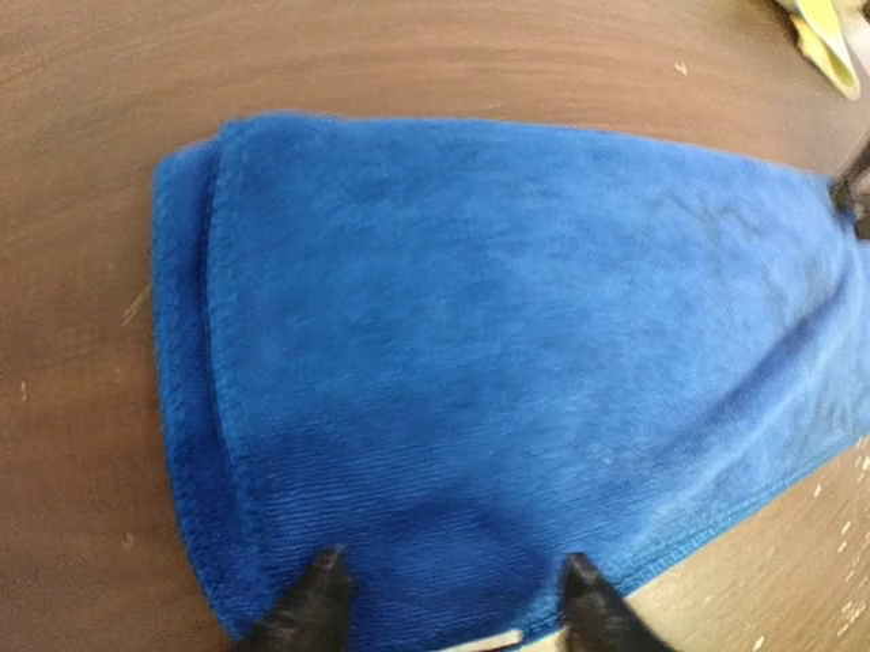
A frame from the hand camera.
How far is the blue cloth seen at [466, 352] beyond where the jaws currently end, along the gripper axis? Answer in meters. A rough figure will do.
Estimated 0.04 meters.
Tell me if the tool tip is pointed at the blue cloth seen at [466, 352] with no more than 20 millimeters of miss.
No.
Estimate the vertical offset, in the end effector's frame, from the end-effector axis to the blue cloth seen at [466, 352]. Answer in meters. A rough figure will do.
It's 0.04 meters up in the gripper's frame.
